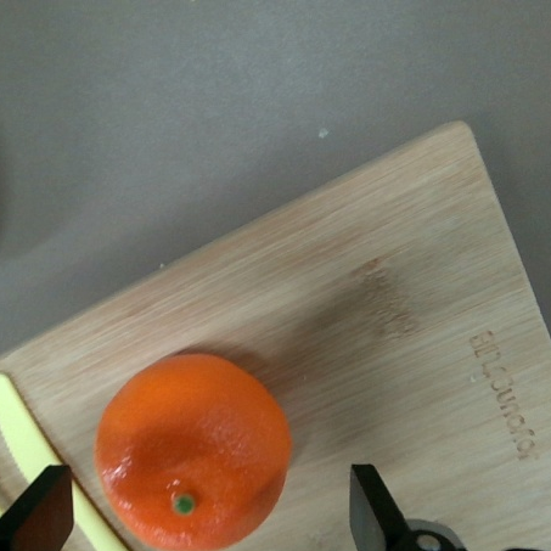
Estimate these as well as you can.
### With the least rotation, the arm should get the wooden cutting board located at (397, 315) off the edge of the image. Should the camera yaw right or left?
Left.

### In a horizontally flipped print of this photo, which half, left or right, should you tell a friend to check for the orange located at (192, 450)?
Right.

